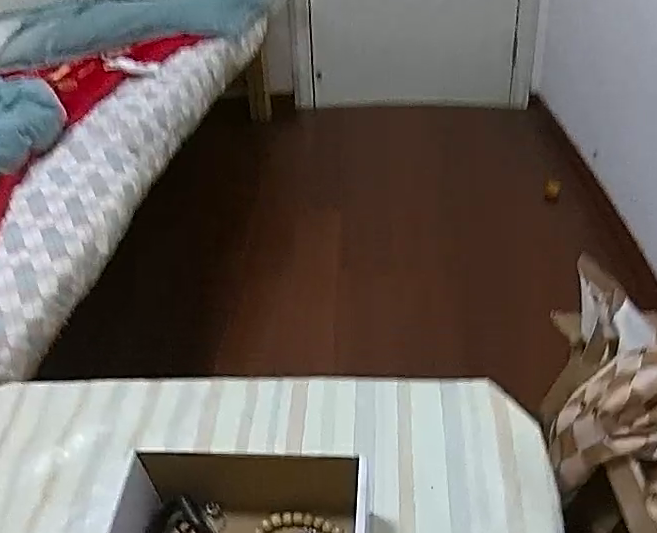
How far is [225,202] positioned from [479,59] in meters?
1.189

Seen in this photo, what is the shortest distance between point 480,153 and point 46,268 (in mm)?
1583

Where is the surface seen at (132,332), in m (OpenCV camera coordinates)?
(-0.454, 0.134, 1.376)

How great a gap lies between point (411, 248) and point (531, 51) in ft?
4.081

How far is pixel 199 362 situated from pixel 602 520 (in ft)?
2.800

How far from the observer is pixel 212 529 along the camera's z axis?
1.425ft

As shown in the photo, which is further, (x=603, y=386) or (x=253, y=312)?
(x=253, y=312)

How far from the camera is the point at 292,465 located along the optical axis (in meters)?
0.422

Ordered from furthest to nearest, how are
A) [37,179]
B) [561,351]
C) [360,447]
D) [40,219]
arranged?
[561,351] > [37,179] > [40,219] > [360,447]

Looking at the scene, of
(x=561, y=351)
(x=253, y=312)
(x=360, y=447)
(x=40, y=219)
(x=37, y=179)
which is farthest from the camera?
(x=253, y=312)

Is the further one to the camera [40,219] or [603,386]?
[40,219]

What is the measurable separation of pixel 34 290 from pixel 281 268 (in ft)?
2.704

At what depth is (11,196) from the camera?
0.902 m

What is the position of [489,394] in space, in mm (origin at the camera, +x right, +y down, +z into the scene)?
(145, 114, 535)

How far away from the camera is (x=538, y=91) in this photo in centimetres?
232.9

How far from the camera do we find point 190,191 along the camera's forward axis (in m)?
1.939

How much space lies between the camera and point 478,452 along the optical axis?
1.580 ft

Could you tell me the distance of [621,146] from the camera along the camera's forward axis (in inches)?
59.91

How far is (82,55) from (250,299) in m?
1.031

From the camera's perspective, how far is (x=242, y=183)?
6.383 feet

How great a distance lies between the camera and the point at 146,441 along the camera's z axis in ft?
1.737

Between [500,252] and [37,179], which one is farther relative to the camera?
[500,252]

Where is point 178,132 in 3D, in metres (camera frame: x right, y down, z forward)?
(-0.327, -0.302, 1.306)
